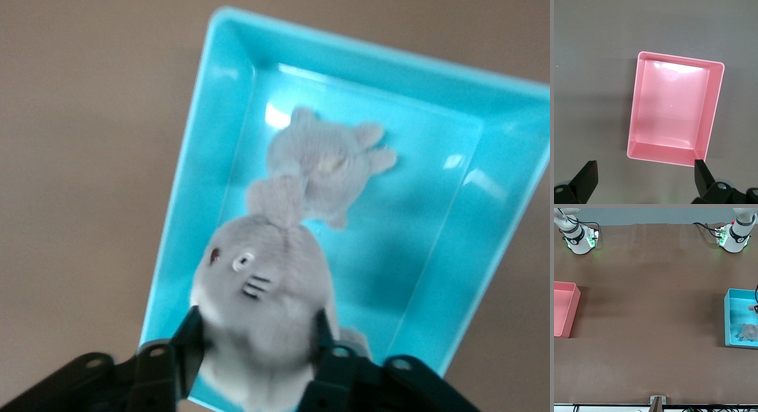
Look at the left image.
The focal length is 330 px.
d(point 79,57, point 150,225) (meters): 0.199
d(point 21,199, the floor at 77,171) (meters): 0.094
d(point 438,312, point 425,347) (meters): 0.034
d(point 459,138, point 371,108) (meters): 0.084
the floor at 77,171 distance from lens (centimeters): 38.9
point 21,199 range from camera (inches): 16.2
